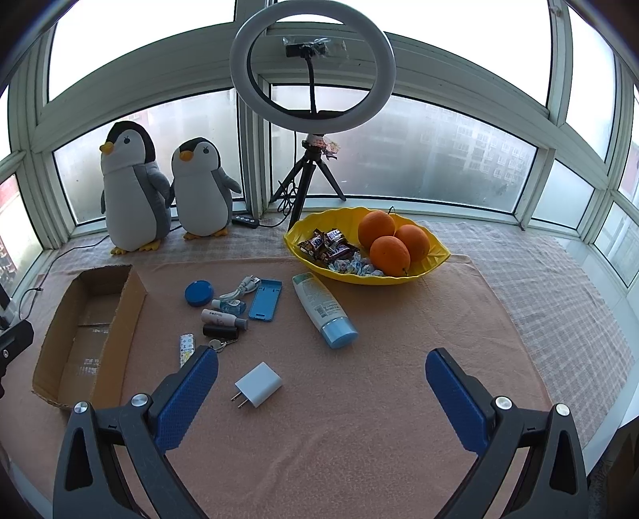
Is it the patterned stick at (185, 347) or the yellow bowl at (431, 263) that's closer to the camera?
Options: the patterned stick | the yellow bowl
the patterned stick

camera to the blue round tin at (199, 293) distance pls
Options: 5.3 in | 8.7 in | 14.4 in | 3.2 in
14.4 in

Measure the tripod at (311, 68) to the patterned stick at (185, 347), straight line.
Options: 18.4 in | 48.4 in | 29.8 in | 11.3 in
18.4 in

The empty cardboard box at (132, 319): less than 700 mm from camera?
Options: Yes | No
Yes

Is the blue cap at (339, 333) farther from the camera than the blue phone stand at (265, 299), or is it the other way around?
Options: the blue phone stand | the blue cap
the blue phone stand

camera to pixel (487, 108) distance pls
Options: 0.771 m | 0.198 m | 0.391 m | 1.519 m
0.391 m

